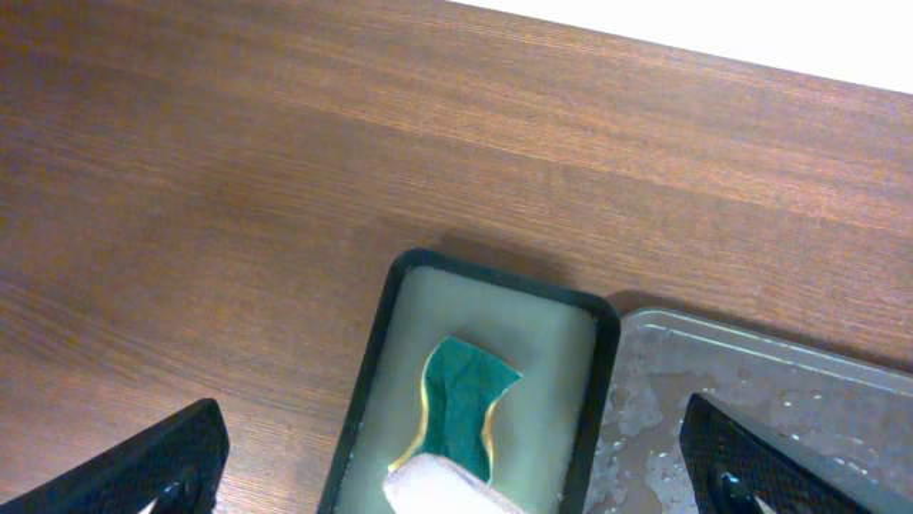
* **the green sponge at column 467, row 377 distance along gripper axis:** 21 centimeters.
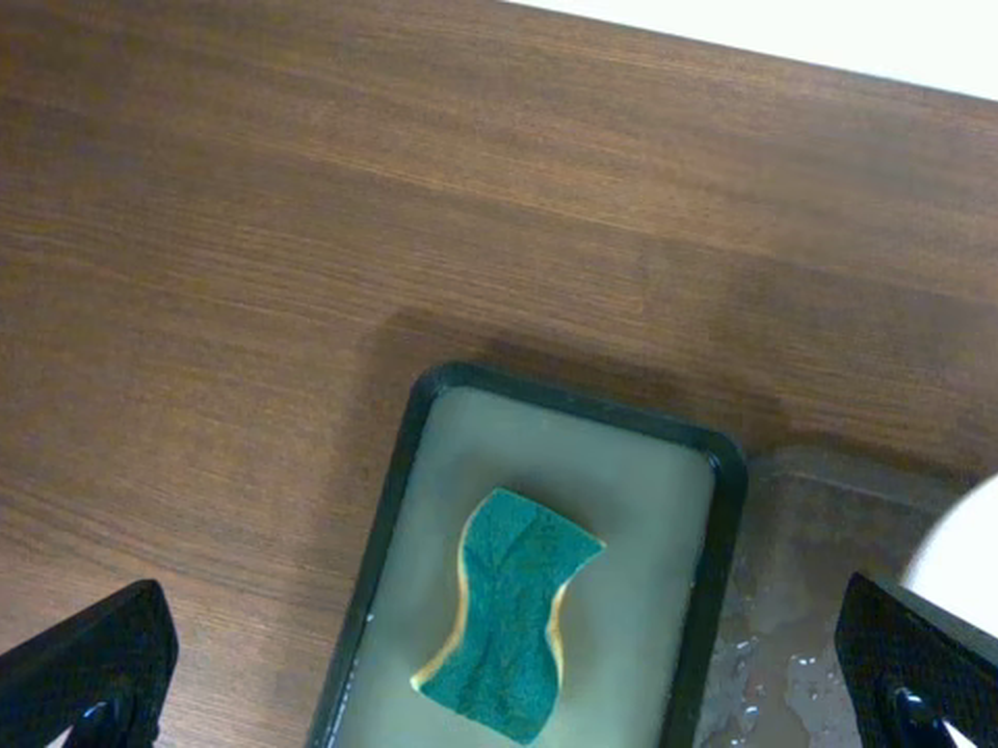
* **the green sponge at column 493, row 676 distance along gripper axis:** 17 centimeters.
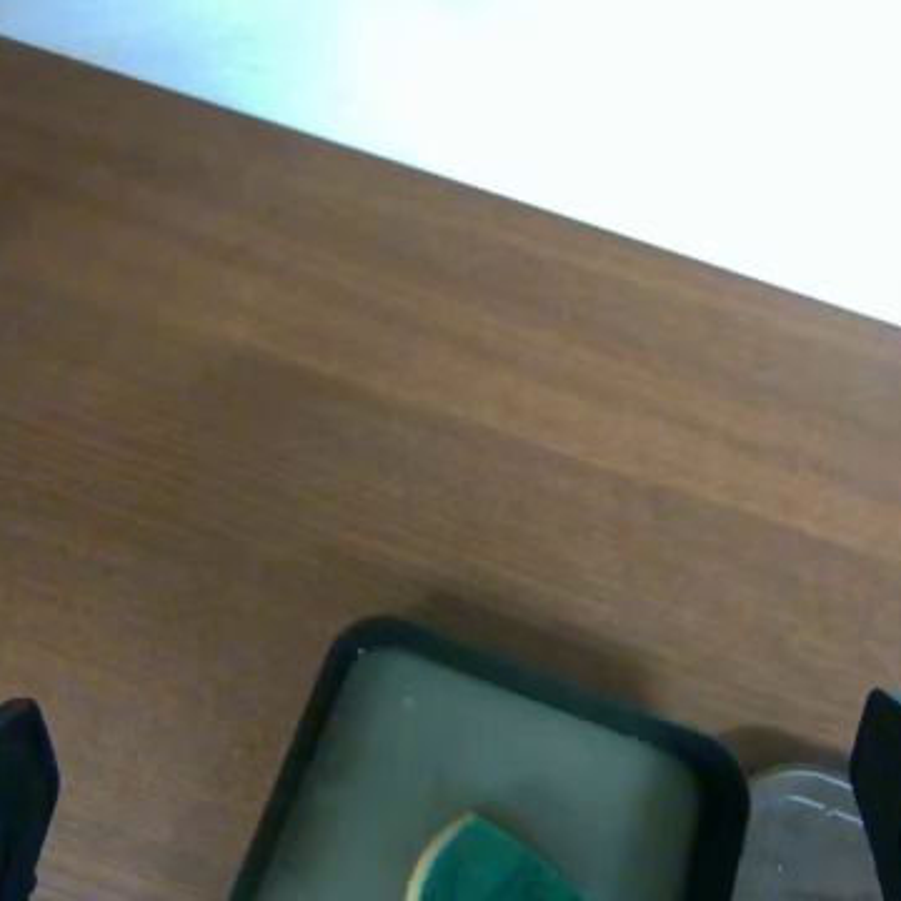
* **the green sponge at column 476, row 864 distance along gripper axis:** 15 centimeters.
